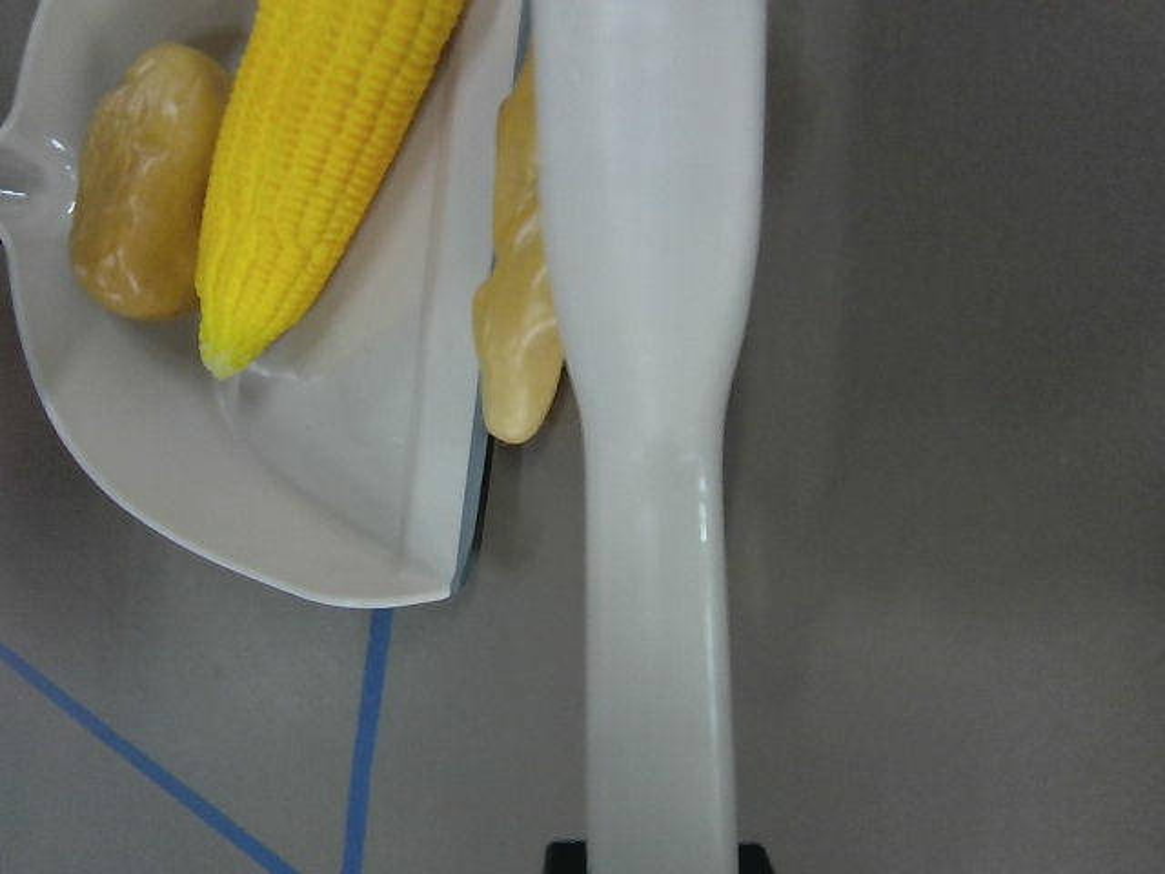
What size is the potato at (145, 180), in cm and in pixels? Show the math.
True size ≈ 9.2 cm
Edge pixels: (125, 315), (167, 45)
Size in pixels = √((167 − 125)² + (315 − 45)²) = 273 px
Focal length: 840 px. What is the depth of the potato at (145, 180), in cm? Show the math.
Depth = focal length × true size ÷ size in pixels = 840 × 9.2 ÷ 273 = 28.3 cm
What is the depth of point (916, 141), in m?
0.19
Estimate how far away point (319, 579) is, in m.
0.27
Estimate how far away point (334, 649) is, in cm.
31.9
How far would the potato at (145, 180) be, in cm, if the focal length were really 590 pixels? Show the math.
Depth = focal length × true size ÷ size in pixels = 590 × 9.2 ÷ 273 = 19.9 cm
